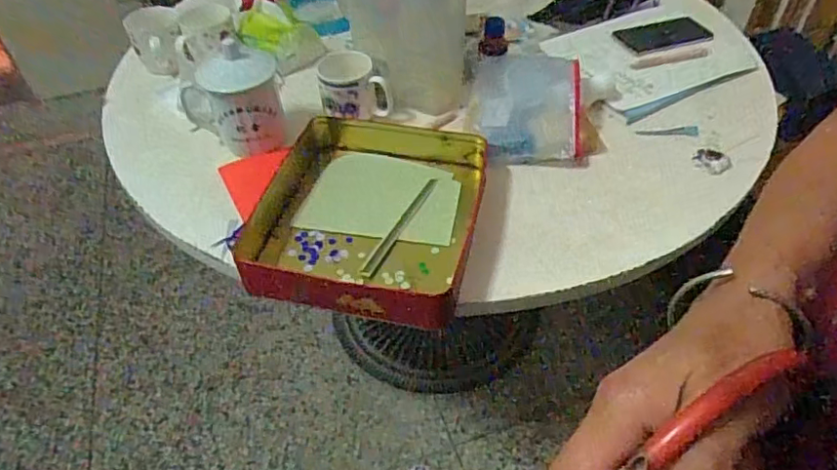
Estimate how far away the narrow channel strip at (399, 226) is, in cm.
70.1
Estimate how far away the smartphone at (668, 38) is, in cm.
101.8
